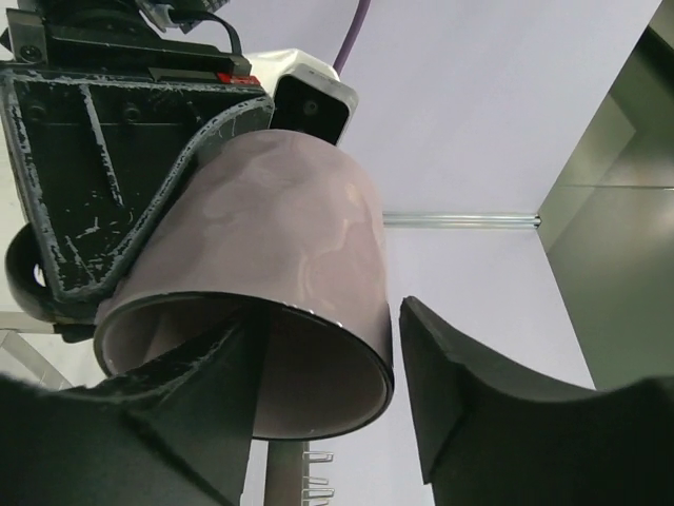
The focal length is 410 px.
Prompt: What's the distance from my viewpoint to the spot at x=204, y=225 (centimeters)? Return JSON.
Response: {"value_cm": 10.8}

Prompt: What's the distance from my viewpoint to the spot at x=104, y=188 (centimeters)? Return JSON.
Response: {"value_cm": 12.6}

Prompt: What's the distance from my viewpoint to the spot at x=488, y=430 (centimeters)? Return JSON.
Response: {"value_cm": 6.4}

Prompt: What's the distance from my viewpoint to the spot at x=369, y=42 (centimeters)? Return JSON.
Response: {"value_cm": 66.6}

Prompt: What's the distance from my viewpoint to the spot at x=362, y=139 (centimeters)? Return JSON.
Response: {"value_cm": 81.8}

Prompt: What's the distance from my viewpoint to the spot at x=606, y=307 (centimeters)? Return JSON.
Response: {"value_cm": 97.9}

